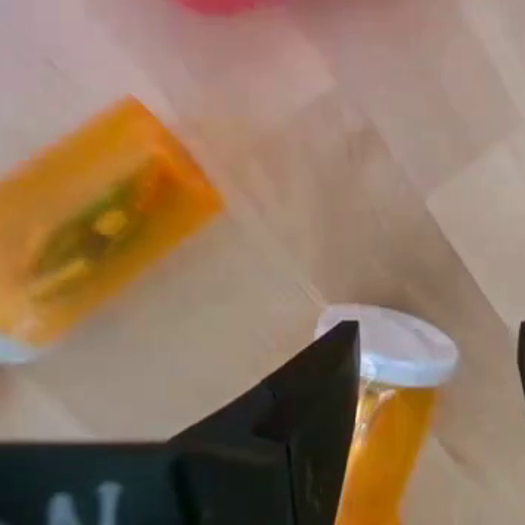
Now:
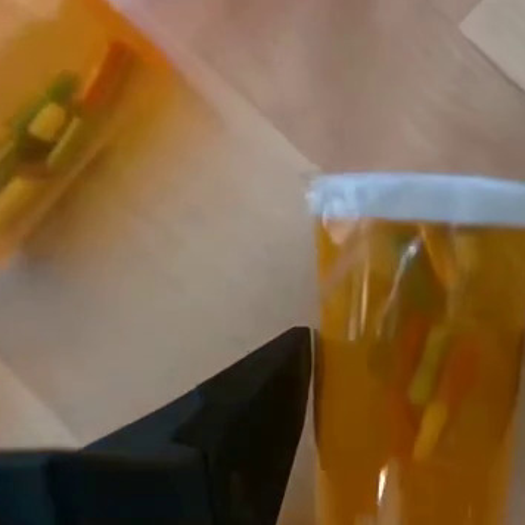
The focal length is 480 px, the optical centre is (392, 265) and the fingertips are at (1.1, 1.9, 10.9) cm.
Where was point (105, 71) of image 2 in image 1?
[158, 187]
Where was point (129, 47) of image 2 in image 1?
[182, 173]
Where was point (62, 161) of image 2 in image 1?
[115, 250]
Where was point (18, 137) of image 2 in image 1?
[83, 231]
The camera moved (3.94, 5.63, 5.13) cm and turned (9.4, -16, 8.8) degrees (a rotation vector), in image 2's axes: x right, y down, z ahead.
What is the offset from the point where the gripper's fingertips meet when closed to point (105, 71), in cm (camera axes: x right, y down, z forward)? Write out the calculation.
In image 1: (158, 187)
Lens distortion: small
Without the rotation = (158, 187) rotated by (-9.4, 16, -8.8) degrees = (306, 293)
Disparity in y = 293 − 71 = 222 px
Pixels from centre = 293 − 265 = 28 px
Depth = (focal length × move down − pixels from centre × move ahead) / disparity = (480 × 5.63 − 28 × 5.13) / 222 = (2702.4 − 143.64) / 222 = 2558.76 / 222 = 11.5 cm
Right of the camera = (x − centre x) × depth / focal length = (105 − 392) × 11.5 / 480 = -6.9 cm
Down from the camera = (y − centre y) × depth / focal length = (71 − 265) × 11.5 / 480 = -4.6 cm
Offset = (right, down, depth) − fingertips = (-6.9, -4.6, 11.5) − (1.1, 1.9, 10.9) = (-8.0, -6.5, 0.6) cm
Would the fingertips close on that exact spot? no
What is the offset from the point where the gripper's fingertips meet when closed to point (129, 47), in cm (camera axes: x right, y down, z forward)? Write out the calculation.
In image 1: (182, 173)
Lens distortion: small
Without the rotation = (182, 173) rotated by (-9.4, 16, -8.8) degrees = (325, 277)
Disparity in y = 277 − 47 = 230 px
Pixels from centre = 277 − 265 = 12 px
Depth = (focal length × move down − pixels from centre × move ahead) / disparity = (480 × 5.63 − 12 × 5.13) / 230 = (2702.4 − 61.56) / 230 = 2640.84 / 230 = 11.5 cm
Right of the camera = (x − centre x) × depth / focal length = (129 − 392) × 11.5 / 480 = -6.3 cm
Down from the camera = (y − centre y) × depth / focal length = (47 − 265) × 11.5 / 480 = -5.2 cm
Offset = (right, down, depth) − fingertips = (-6.3, -5.2, 11.5) − (1.1, 1.9, 10.9) = (-7.4, -7.1, 0.6) cm
Would the fingertips close on that exact spot? no
